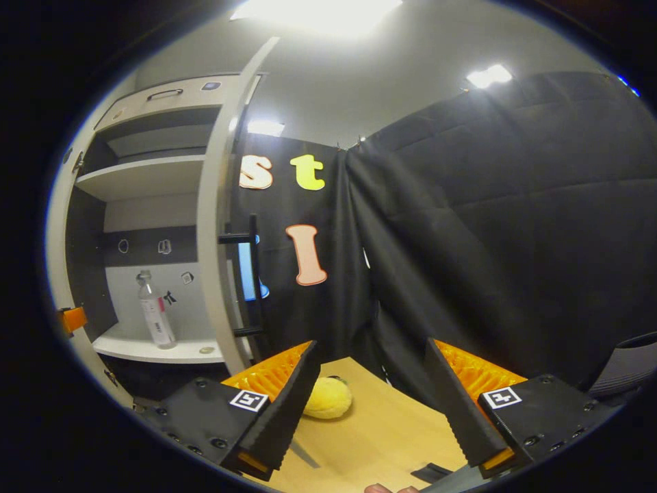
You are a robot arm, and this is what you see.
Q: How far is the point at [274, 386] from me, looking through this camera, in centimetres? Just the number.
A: 8.8
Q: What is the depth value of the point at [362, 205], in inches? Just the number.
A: 45.6
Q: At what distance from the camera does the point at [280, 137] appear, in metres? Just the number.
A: 1.166
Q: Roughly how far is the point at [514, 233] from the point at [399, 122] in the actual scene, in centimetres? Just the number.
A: 85.1
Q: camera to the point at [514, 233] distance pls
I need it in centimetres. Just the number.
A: 47.7
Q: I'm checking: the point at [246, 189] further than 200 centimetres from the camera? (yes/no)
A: No.
